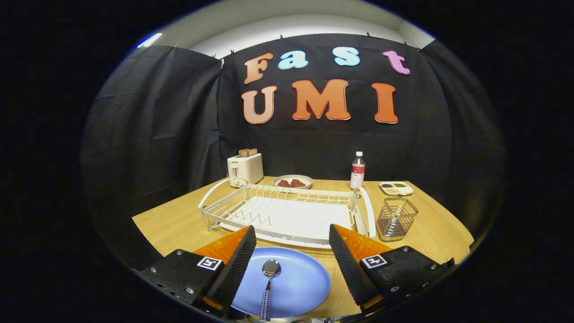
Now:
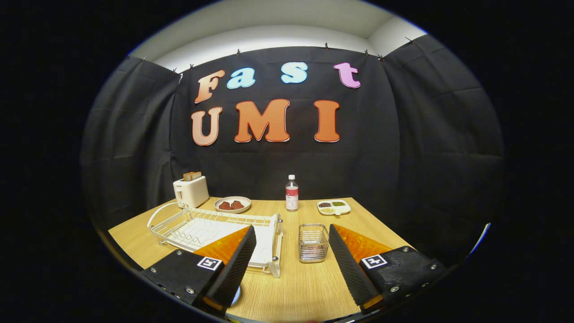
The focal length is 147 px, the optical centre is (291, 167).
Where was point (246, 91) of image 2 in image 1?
[300, 71]
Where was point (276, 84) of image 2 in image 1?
[330, 65]
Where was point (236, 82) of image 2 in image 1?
[287, 63]
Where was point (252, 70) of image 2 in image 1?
[302, 52]
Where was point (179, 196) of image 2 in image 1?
[233, 173]
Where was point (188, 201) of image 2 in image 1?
[245, 178]
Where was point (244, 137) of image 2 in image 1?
[302, 114]
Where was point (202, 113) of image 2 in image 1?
[254, 92]
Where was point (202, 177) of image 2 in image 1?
[259, 154]
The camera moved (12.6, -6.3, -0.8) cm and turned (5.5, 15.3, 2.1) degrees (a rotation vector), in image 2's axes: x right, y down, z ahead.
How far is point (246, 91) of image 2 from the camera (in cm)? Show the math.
In image 1: (300, 71)
Lens distortion: too large to triangulate
Depth by eye ≈ 83.3 cm
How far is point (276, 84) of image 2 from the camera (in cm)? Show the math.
In image 1: (330, 65)
Lens distortion: too large to triangulate
Depth by eye ≈ 81.1 cm
